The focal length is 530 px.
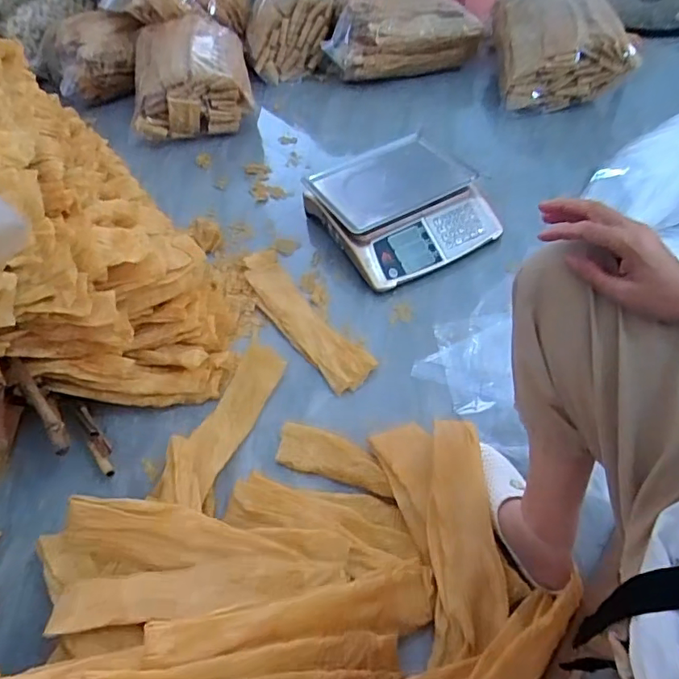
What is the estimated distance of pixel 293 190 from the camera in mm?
1304

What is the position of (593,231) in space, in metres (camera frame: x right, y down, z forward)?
(0.221, -0.094, 0.463)

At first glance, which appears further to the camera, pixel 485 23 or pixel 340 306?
pixel 485 23

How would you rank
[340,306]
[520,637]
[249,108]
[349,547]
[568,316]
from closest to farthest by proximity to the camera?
[568,316] → [520,637] → [349,547] → [340,306] → [249,108]

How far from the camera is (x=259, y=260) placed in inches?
44.68

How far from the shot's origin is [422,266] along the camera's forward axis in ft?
3.548

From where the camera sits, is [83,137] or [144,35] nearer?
[83,137]

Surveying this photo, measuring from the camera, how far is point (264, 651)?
0.548 meters

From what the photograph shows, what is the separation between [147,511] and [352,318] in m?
0.502

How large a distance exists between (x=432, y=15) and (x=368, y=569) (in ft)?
4.865

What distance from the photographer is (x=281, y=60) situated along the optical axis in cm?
161.7

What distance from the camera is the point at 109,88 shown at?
5.294 feet

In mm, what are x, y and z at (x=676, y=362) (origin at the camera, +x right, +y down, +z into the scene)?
(304, 21, 478)

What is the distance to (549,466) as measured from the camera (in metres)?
0.619

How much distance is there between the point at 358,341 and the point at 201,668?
0.596 m

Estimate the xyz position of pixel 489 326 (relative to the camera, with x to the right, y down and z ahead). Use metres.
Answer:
(0.279, -0.025, 0.984)

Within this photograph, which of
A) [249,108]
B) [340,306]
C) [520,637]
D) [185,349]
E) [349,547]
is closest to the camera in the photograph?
[520,637]

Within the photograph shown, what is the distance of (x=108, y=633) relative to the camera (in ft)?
2.083

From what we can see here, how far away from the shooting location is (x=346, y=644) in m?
0.612

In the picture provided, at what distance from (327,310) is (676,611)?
0.770m

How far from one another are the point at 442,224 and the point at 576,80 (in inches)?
24.28

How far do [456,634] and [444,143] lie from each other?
3.468ft

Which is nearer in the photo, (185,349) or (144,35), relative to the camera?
(185,349)
